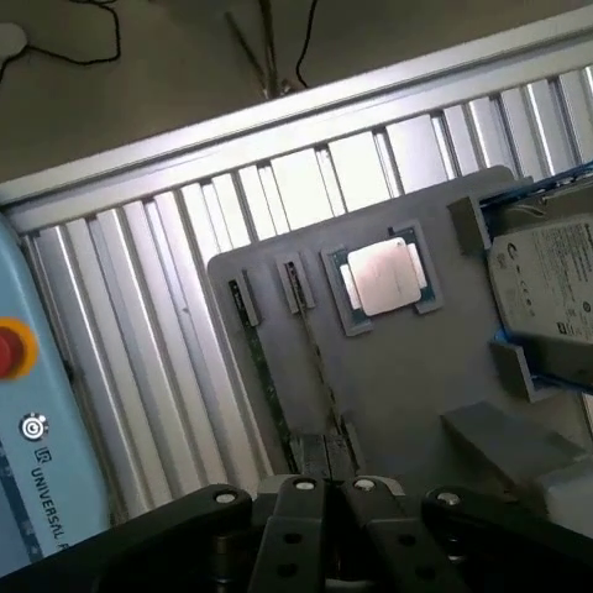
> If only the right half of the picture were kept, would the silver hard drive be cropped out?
no
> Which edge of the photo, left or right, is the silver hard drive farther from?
left
